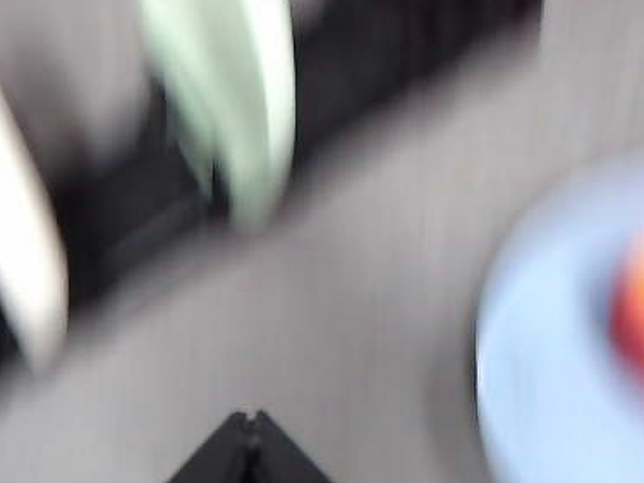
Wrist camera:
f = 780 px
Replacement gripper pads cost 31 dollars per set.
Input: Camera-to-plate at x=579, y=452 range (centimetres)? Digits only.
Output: 37.1
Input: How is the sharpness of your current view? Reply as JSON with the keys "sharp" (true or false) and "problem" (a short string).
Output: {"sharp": false, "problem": "strong blur"}
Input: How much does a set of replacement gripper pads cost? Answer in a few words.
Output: 31 dollars
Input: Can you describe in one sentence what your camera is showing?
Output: A blurry view of a greyish surface with a pale green object and a whitish object near a long black item, a light blue round dish holding something red and orange, and a dark gripper tip at the bottom edge.
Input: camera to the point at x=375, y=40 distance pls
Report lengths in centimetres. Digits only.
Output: 50.6
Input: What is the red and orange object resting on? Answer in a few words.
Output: The light blue round dish
